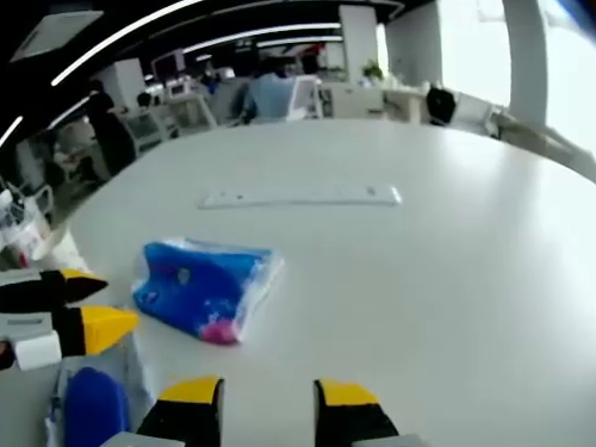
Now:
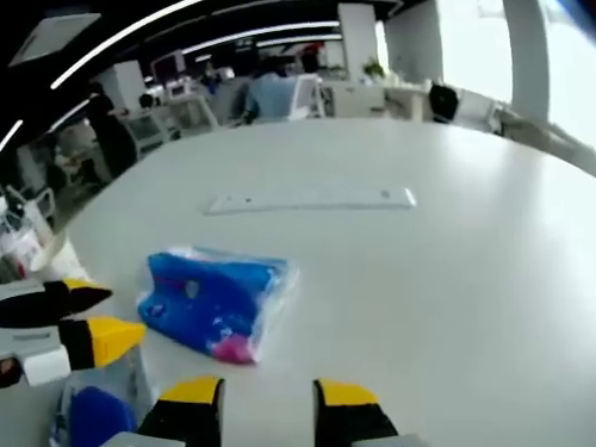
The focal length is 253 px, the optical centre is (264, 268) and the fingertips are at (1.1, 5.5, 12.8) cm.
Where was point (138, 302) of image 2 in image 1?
[134, 289]
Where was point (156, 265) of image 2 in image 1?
[151, 253]
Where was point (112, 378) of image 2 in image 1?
[107, 358]
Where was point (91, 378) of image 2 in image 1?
[87, 359]
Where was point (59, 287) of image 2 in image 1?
[55, 277]
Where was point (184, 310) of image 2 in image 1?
[175, 296]
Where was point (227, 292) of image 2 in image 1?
[215, 279]
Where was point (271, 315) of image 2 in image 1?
[255, 299]
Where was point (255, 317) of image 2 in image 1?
[240, 300]
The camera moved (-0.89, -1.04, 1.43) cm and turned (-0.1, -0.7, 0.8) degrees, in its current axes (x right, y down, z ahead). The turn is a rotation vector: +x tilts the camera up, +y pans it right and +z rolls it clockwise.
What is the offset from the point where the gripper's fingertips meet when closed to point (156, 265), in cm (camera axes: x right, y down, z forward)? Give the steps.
Same point in image 1: (151, 253)
Lens distortion: small
Corrected for the turn = (151, 253) rotated by (0.1, 0.7, -0.8) degrees = (154, 254)
Parallax in y = 254 - 265 = -11 px
Pixels from centre = 254 - 268 = -14 px
Depth = (focal length · move down - pixels from centre · move ahead) / parallax = (253 · (-1.04) - (-14) · 1.43) / (-11) = (-263.12 - (-20.02)) / (-11) = -243.1 / (-11) = 22.1 cm
Right of the camera ≈ -10.1 cm
Down from the camera ≈ -0.3 cm
Offset = (right, down, depth) - fingertips = (-10.1, -0.3, 22.1) - (1.1, 5.5, 12.8) = (-11.2, -5.8, 9.3) cm
Between the fingers? no
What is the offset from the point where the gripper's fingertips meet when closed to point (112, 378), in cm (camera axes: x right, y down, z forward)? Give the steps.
Same point in image 1: (107, 358)
Lens distortion: too large to triangulate
Depth ≈ 17.5 cm
Right of the camera ≈ -13.2 cm
Down from the camera ≈ 9.5 cm
Offset = (right, down, depth) - fingertips = (-13.2, 9.5, 17.5) - (1.1, 5.5, 12.8) = (-14.3, 4.0, 4.7) cm
Between the fingers? no
